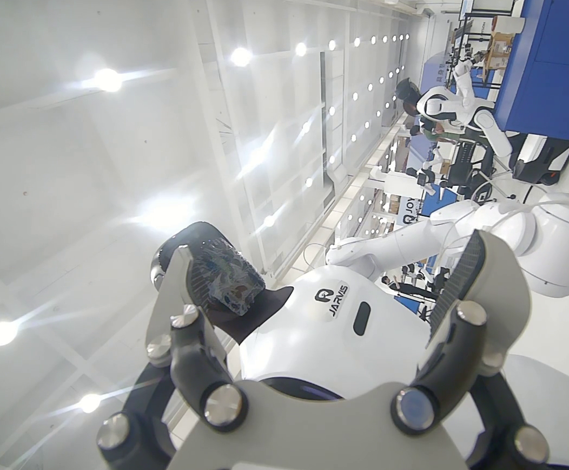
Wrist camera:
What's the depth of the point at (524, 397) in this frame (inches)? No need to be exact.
Close to 15 in.
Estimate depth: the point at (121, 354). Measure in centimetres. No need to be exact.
It's 374 cm away.
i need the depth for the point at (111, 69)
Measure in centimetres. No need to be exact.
Close to 297 cm.
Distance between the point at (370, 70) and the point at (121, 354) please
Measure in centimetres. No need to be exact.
~844 cm
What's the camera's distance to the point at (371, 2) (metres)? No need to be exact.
The camera is 6.43 m from the point at (371, 2).
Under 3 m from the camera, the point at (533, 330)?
Yep
